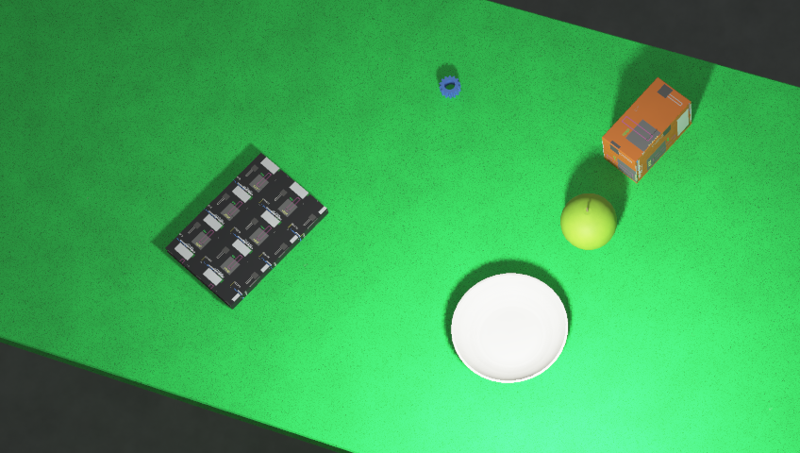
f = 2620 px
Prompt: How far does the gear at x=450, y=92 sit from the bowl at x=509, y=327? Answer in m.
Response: ~0.38 m

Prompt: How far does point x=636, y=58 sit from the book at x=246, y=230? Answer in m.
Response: ~0.63 m

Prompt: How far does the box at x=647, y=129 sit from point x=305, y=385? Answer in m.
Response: ~0.61 m

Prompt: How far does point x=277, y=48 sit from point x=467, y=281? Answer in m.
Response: ~0.48 m

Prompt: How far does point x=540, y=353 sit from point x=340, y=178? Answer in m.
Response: ~0.41 m

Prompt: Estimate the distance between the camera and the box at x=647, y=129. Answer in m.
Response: ~3.75 m

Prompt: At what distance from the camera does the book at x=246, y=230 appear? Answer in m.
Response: ~3.83 m

